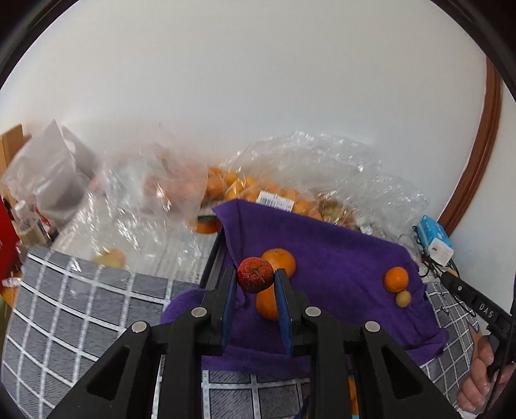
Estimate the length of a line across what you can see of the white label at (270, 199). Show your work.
True size ≈ 5.6 cm
Endpoints: (258, 196), (292, 206)
Size in the image = √((292 − 258)² + (206 − 196)²) = 35 px
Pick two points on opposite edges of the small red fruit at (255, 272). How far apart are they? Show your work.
True size ≈ 2.2 cm
Endpoints: (255, 257), (255, 293)
Size in the image = 293 − 257 = 36 px
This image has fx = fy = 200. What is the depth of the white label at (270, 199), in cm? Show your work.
Distance from the camera = focal length × true size ÷ size in the image = 200 × 5.6 ÷ 35 = 32.0 cm
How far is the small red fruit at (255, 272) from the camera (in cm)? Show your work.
Distance from the camera = focal length × true size ÷ size in the image = 200 × 2.2 ÷ 36 = 12.2 cm
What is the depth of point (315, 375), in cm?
4.6
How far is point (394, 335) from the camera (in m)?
0.182
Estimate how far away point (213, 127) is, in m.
0.340
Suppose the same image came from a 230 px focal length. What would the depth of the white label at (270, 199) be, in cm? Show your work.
Distance from the camera = focal length × true size ÷ size in the image = 230 × 5.6 ÷ 35 = 36.8 cm
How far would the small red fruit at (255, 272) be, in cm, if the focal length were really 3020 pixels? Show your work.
Distance from the camera = focal length × true size ÷ size in the image = 3020 × 2.2 ÷ 36 = 184.6 cm
